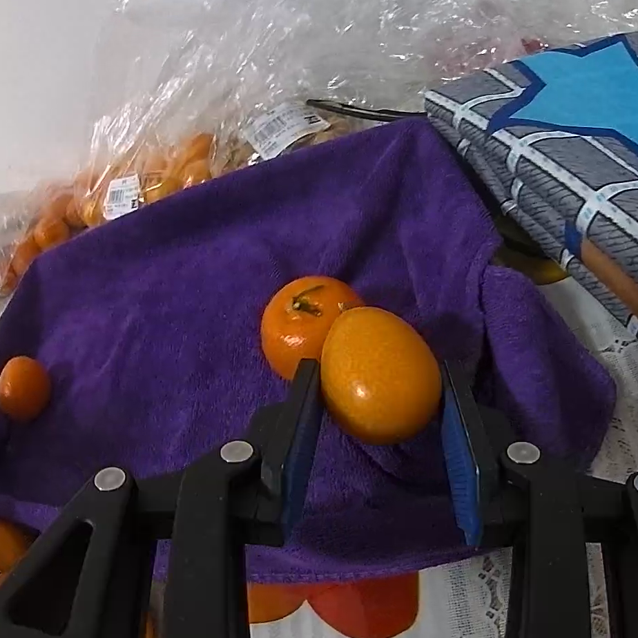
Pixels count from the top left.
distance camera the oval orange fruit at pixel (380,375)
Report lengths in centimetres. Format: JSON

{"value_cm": 10.0}

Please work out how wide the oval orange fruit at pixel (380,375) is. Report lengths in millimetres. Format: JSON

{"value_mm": 30}

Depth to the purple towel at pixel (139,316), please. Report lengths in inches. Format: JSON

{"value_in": 8.8}

